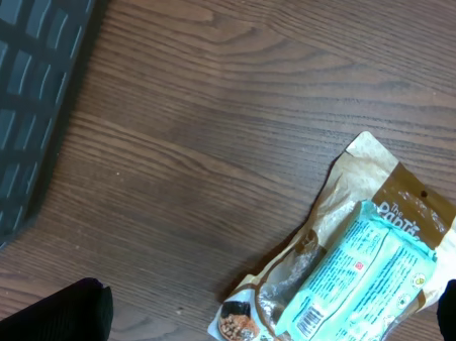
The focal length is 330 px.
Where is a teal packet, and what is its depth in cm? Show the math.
Position in the image: (362, 286)
Edges: (315, 269), (391, 322)
Size in the image = √((391 − 315)² + (322 − 269)²) = 93 px
Actual size ≈ 6.9 cm
Distance from the camera = focal length × actual size / size in the image = 330 × 6.9 / 93 = 24.5 cm
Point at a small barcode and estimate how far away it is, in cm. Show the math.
Position in the image: (310, 319)
Edges: (301, 333), (317, 311)
Size in the image = √((317 − 301)² + (333 − 311)²) = 27 px
Actual size ≈ 2.2 cm
Distance from the camera = focal length × actual size / size in the image = 330 × 2.2 / 27 = 26.9 cm
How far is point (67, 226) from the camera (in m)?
0.301
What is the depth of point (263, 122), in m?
0.297
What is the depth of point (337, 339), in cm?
25.1
